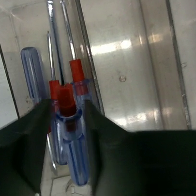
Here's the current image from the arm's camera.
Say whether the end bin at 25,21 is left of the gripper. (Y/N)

Y

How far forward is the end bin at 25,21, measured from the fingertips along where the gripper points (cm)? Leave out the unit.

9.5

